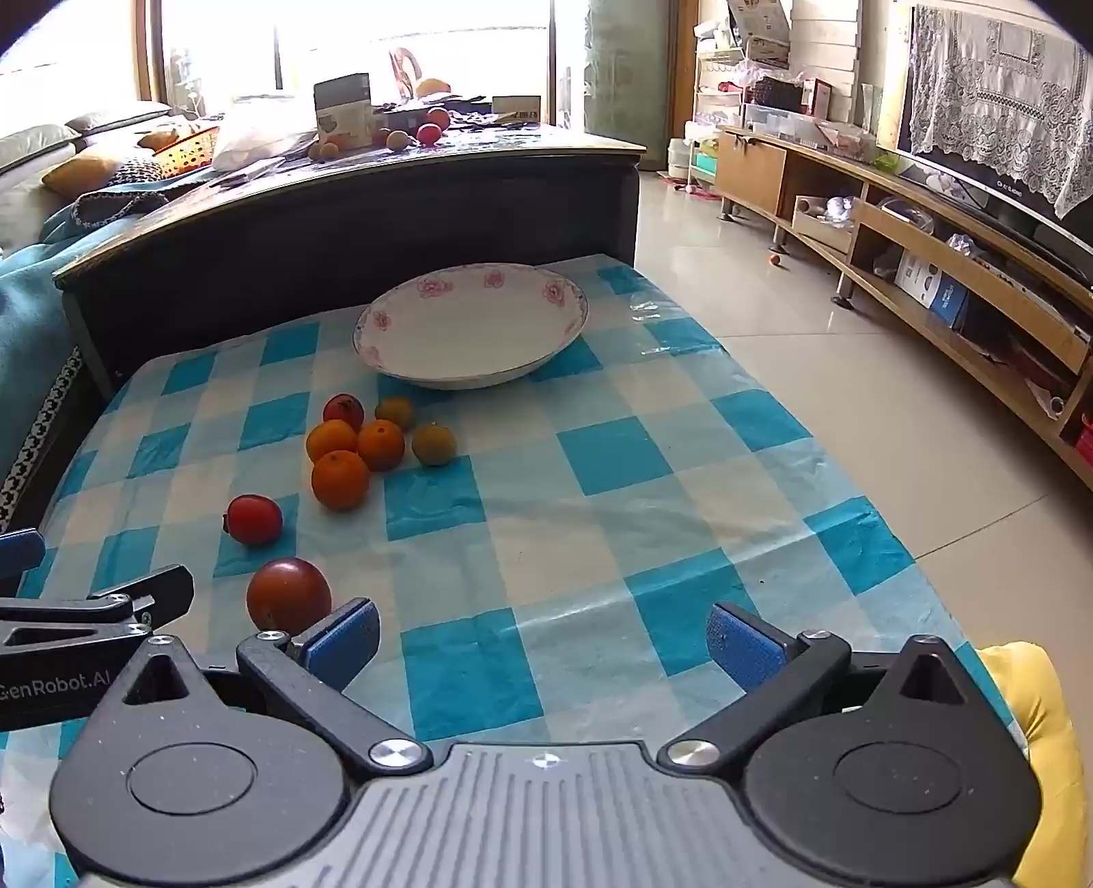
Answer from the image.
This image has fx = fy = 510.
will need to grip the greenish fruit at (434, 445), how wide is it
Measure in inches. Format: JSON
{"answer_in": 1.1}
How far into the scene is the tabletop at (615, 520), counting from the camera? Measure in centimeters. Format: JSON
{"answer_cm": 26.7}
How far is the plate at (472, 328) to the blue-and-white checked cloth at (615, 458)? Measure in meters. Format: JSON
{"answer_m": 0.179}
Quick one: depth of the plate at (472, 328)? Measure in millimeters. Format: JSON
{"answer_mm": 396}
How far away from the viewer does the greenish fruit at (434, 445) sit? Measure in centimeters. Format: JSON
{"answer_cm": 29.4}
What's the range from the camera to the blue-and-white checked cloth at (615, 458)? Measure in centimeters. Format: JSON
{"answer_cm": 30.0}
